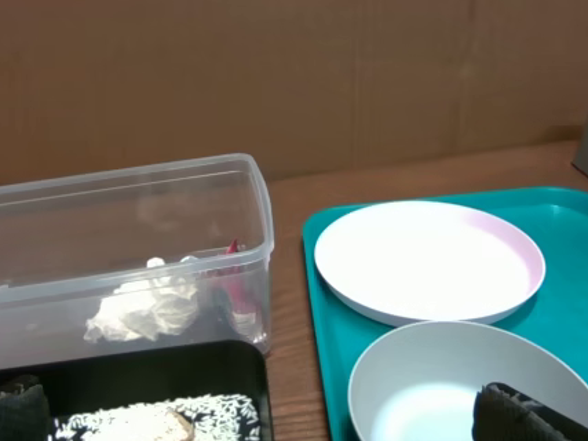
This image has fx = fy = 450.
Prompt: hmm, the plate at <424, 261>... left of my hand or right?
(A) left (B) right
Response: (B) right

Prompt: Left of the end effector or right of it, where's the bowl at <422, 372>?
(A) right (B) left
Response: (A) right

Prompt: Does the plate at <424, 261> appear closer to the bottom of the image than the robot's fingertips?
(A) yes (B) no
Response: (B) no

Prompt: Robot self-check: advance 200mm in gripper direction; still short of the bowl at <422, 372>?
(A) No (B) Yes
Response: (A) No

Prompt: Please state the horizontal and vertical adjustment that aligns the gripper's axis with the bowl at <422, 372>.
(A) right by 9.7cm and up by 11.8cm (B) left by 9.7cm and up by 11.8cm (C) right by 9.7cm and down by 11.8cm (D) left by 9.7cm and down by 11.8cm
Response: (C) right by 9.7cm and down by 11.8cm

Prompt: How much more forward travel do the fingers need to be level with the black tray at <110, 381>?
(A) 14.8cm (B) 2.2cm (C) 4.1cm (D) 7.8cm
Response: (A) 14.8cm

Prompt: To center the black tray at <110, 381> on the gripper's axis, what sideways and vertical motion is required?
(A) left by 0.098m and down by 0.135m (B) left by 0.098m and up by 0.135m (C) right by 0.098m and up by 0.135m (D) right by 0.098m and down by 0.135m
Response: (A) left by 0.098m and down by 0.135m

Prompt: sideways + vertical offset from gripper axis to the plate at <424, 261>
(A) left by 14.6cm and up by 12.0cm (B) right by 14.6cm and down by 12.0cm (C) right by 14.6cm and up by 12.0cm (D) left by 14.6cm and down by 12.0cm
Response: (B) right by 14.6cm and down by 12.0cm

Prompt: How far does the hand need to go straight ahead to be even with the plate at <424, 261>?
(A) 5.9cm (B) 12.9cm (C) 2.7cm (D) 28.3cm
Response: (D) 28.3cm

